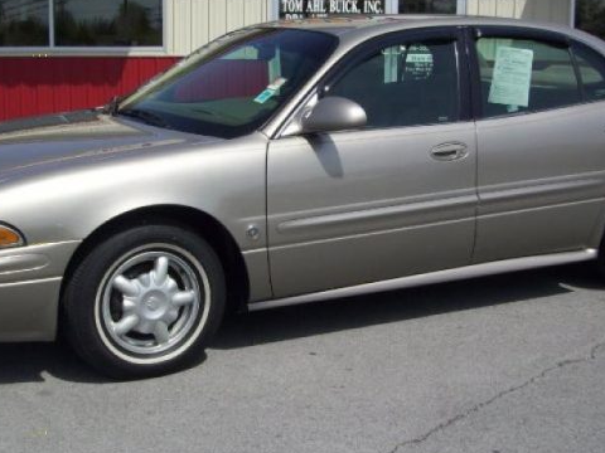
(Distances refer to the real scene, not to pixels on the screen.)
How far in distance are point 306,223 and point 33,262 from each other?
125 centimetres

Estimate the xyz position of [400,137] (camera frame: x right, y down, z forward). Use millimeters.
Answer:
(472, -430, 4901)

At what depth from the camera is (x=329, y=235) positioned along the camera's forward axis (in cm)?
472

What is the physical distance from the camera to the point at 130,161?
4312 millimetres

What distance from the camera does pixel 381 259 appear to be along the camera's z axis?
491cm

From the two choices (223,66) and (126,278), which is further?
(223,66)

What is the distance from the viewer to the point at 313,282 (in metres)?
4.77

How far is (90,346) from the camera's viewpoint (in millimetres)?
4235

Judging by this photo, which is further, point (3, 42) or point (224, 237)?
point (3, 42)

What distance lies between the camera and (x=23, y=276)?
4.08 metres

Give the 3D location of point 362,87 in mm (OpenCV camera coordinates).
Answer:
(292, -680, 4929)

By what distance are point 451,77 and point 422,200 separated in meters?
0.70

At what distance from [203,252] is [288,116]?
76 centimetres

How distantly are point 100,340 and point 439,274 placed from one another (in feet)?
5.87

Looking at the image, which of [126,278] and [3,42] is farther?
[3,42]

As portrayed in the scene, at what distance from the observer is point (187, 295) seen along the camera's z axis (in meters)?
4.43

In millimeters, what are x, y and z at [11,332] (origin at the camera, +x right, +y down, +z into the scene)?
(-1196, 438, 4176)

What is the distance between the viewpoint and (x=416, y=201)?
4928 millimetres

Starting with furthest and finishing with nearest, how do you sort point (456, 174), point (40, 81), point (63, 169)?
1. point (40, 81)
2. point (456, 174)
3. point (63, 169)

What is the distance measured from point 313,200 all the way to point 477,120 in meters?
1.07

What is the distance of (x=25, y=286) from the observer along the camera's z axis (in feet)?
13.4

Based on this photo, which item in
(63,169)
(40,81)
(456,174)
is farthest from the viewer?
(40,81)

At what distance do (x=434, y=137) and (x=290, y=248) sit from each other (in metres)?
0.96
